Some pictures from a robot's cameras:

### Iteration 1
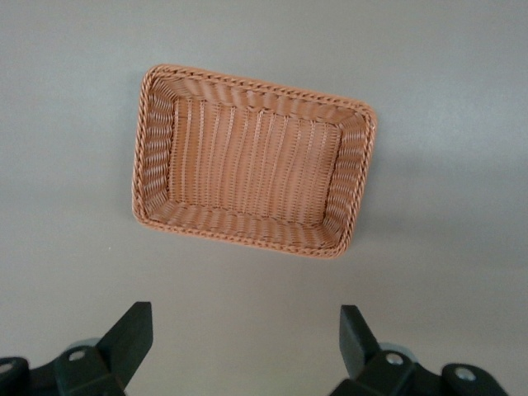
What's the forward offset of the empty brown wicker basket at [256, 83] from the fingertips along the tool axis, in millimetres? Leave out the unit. 308

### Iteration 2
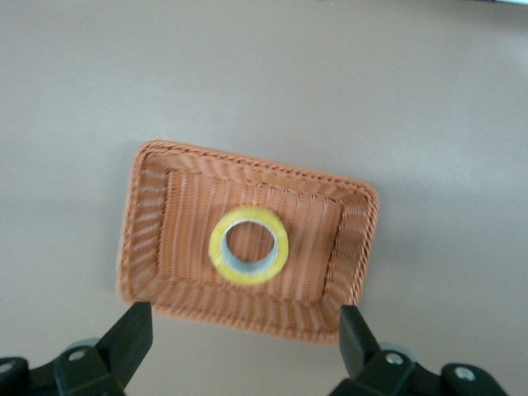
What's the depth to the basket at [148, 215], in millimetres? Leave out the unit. 472
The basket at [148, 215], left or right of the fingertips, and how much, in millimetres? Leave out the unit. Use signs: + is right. -166
